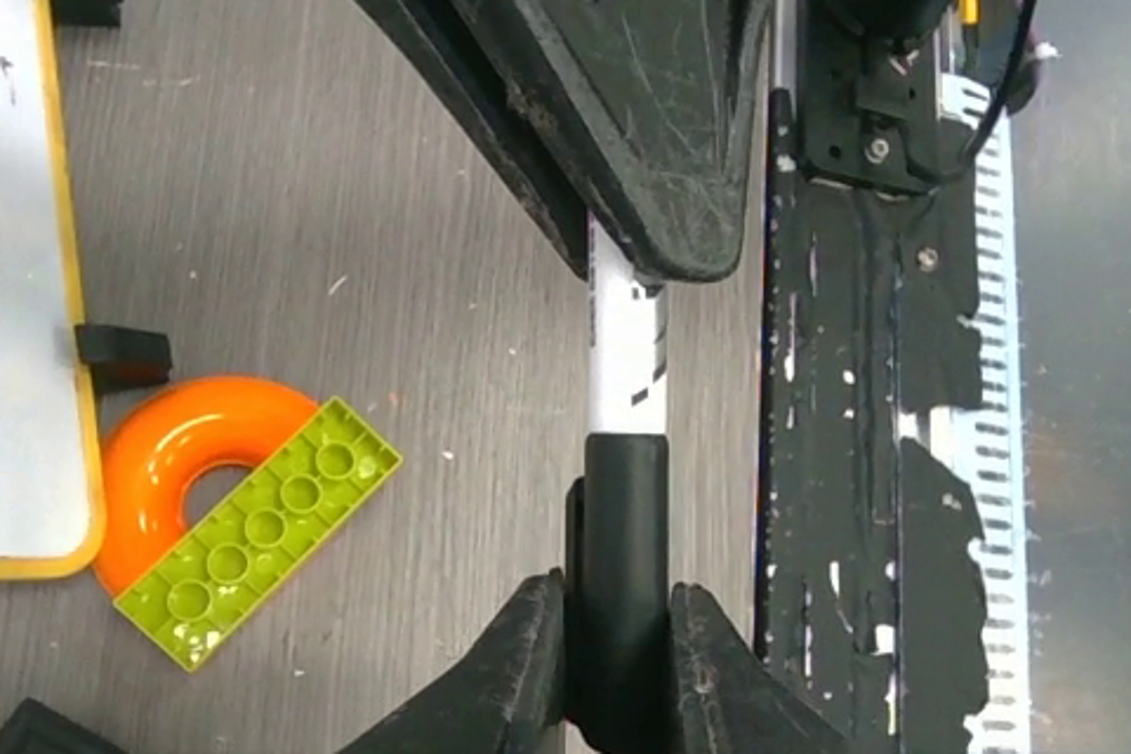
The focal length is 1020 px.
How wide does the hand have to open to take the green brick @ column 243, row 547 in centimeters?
3.1
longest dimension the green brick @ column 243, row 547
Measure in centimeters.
9.5
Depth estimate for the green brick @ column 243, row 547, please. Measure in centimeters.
32.5
